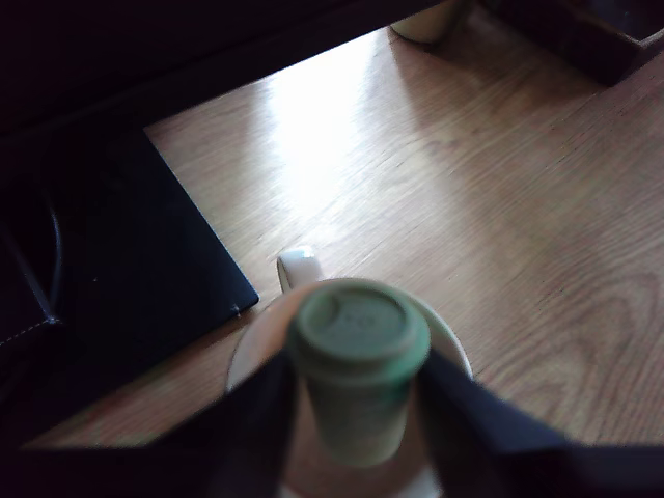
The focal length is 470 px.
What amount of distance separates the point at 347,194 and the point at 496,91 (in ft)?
0.505

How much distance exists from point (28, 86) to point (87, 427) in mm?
154

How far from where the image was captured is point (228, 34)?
0.544ft

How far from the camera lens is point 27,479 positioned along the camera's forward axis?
0.182 ft

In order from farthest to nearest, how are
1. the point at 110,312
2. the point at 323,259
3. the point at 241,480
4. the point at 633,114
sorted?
the point at 633,114, the point at 323,259, the point at 110,312, the point at 241,480

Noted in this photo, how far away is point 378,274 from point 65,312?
0.163 m

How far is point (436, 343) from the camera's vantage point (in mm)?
172

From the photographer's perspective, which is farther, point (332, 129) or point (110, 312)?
point (332, 129)

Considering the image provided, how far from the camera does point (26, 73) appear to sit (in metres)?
0.138

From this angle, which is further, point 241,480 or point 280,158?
point 280,158

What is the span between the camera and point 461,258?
0.278m

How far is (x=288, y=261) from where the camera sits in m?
0.260

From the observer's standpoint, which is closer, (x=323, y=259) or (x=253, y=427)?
(x=253, y=427)

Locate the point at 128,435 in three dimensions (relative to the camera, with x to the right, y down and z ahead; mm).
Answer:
(-93, 86, 218)

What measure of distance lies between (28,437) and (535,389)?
9.45 inches

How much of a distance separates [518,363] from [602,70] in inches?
9.88

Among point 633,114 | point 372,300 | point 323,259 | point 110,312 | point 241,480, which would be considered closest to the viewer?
point 241,480

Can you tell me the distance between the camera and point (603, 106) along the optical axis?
13.99 inches

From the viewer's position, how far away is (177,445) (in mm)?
80

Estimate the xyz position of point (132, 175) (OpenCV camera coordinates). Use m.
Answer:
(-0.119, -0.044, 0.284)

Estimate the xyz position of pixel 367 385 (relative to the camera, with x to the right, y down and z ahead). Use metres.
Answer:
(0.007, 0.027, 0.095)

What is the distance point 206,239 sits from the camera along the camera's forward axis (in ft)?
0.871

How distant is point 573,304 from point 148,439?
232 mm
